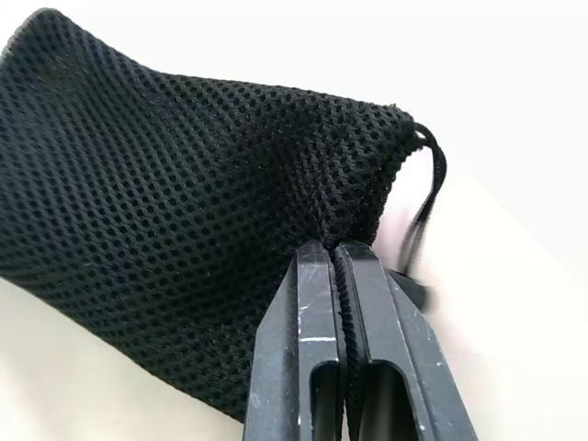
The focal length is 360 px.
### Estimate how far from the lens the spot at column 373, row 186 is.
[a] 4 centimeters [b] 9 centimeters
[b] 9 centimeters

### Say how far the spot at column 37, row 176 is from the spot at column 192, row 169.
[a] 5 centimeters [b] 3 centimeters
[a] 5 centimeters

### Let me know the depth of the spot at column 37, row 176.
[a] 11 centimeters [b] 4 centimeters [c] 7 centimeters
[a] 11 centimeters

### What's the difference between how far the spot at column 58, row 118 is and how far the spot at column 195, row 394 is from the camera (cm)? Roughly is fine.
2 centimeters

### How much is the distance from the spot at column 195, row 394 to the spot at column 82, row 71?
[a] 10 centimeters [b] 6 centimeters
[a] 10 centimeters

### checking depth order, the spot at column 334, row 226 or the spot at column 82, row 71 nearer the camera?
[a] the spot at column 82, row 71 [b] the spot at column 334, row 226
[b] the spot at column 334, row 226

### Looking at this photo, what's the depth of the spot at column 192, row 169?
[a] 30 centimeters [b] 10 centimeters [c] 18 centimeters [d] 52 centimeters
[b] 10 centimeters

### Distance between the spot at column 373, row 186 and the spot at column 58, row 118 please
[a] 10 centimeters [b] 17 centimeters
[a] 10 centimeters

